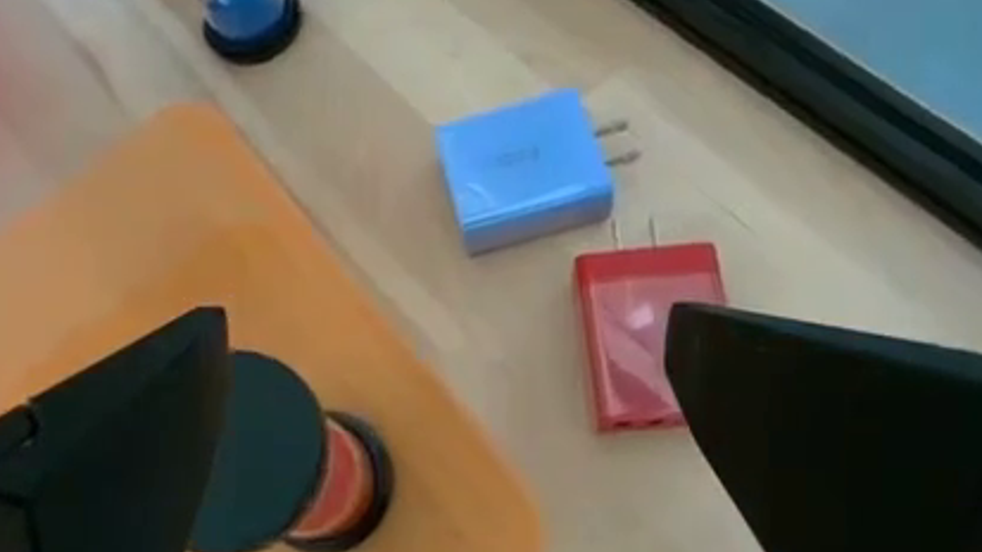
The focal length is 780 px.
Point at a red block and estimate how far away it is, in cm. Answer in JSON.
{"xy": [638, 281], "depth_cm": 25.2}
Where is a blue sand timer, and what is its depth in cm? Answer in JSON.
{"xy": [253, 13], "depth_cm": 34.0}
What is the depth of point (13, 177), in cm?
34.9
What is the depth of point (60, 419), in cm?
7.1
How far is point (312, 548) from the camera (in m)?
0.255
